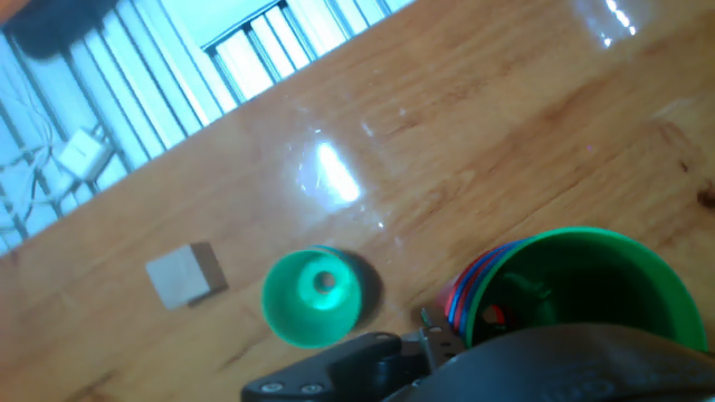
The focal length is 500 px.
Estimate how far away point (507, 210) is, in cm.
52.3
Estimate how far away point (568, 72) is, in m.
0.52
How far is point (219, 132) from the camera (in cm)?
53.7
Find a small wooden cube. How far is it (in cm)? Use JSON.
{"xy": [187, 278], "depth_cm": 48.2}
